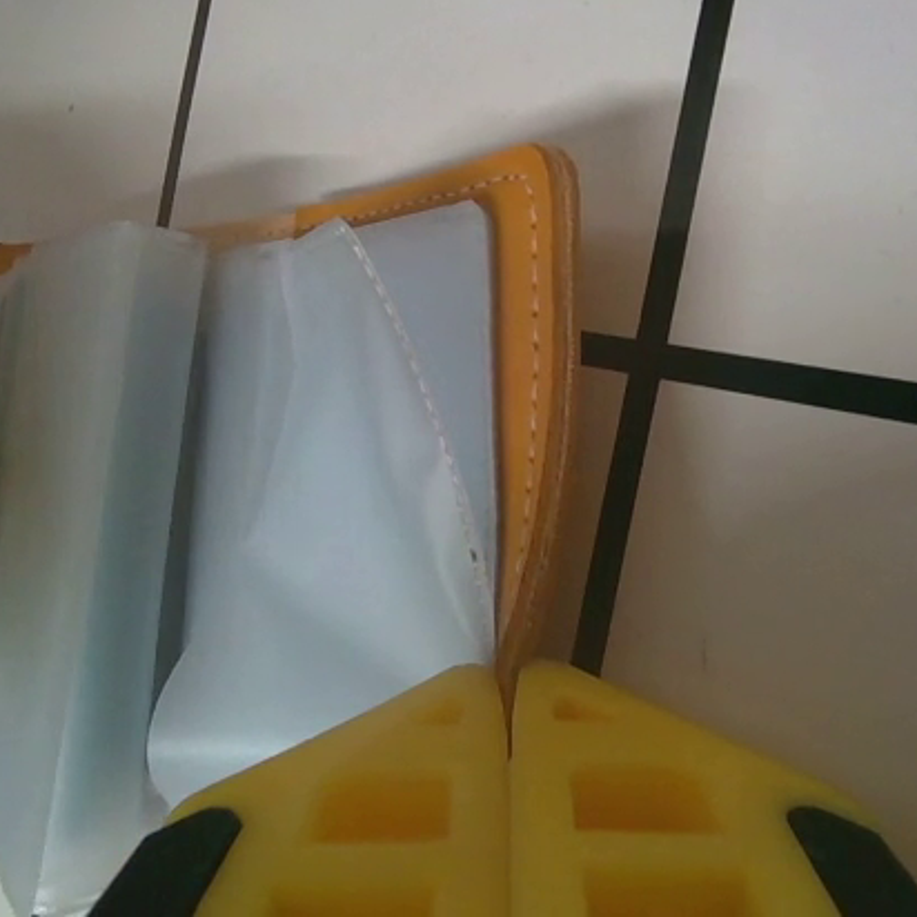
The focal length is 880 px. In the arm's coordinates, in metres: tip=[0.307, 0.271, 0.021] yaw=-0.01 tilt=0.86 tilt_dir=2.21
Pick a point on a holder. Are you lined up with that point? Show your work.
Holder: at (539, 361)
Spot straight below the gripper: (564, 702)
Offset right in the picture ≈ 0.005 m, after correcting for the viewing angle (in raw pixels, the point is left of the landing spot)
Offset up in the picture ≈ 0.038 m
Picture right, in the arm's axes = (cos(yaw), sin(yaw)) = (cos(-0.01), sin(-0.01)) = (1.000, -0.010)
Picture up, in the arm's axes = (-sin(yaw), cos(yaw)) = (0.010, 1.000)
Move = offset right · picture right + offset up · picture up = 0.005 · (1.000, -0.010) + 0.038 · (0.010, 1.000) = (0.005, 0.038) m
New position = tip + move = (0.307, 0.271) + (0.005, 0.038) = (0.312, 0.309) m
Length of the move = √(0.005² + 0.038²) = 0.038 m
Lined up (within 0.02 m)? 0.038 ≥ 0.02, so no
